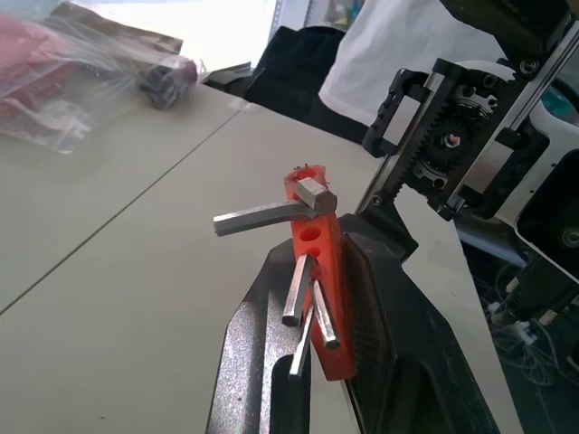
(1) Which of the two, the loose hex key at <262, 215> or the surface at <569, 215>, is further from the camera?
A: the surface at <569, 215>
B: the loose hex key at <262, 215>
Solution: A
(2) Which of the two, the surface at <80, 21> or the surface at <270, 278>, is further from the camera?
A: the surface at <270, 278>
B: the surface at <80, 21>
Solution: B
(3) Which of the two, the surface at <128, 209> or the surface at <332, 229>, is further from the camera?
A: the surface at <332, 229>
B: the surface at <128, 209>
Solution: B
(4) Which of the two, the surface at <143, 33> or the surface at <62, 51>, is further from the camera?
A: the surface at <143, 33>
B: the surface at <62, 51>
Solution: A
(5) Checking: how far is the surface at <80, 21> from the loose hex key at <262, 215>?
A: 1.012 m
B: 0.630 m
Solution: B
